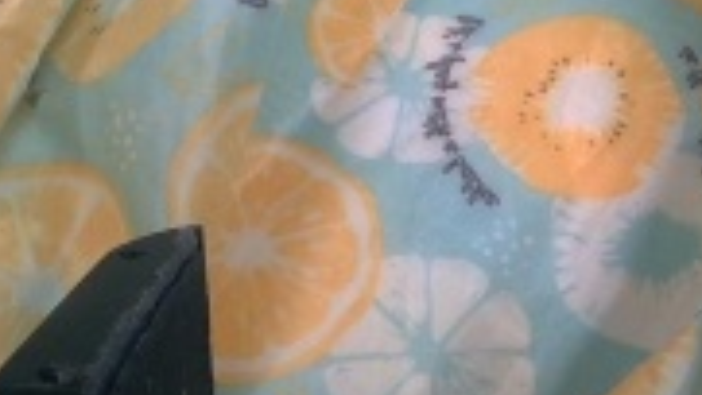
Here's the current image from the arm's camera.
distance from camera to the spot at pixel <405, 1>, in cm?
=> 20.0 centimetres
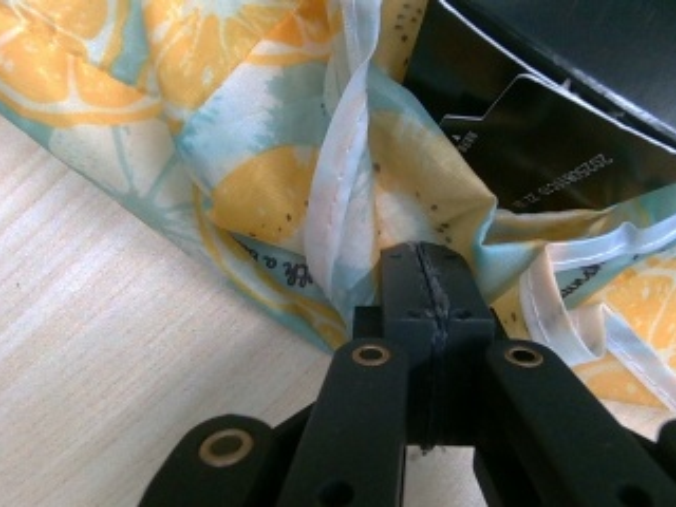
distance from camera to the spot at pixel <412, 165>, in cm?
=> 9.5 centimetres
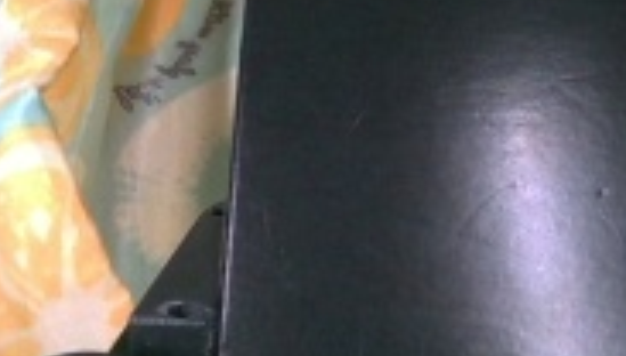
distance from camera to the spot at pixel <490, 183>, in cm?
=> 7.6 centimetres
